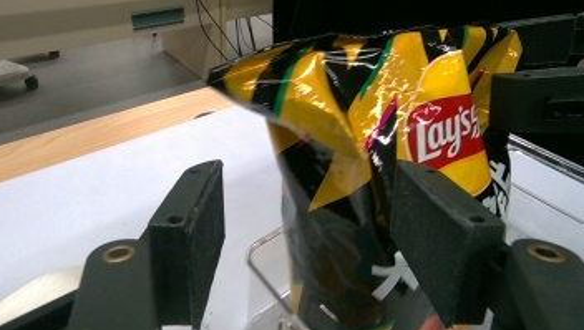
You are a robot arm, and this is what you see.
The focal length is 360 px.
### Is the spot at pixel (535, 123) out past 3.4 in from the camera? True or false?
True

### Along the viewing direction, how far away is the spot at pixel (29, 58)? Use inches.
Around 69.5 in

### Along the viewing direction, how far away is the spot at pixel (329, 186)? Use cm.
Around 13.3 cm

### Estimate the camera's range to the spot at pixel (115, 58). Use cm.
Around 187.4 cm

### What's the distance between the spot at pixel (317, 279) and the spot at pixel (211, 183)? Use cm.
Around 7.9 cm

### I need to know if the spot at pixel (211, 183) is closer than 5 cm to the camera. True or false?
False

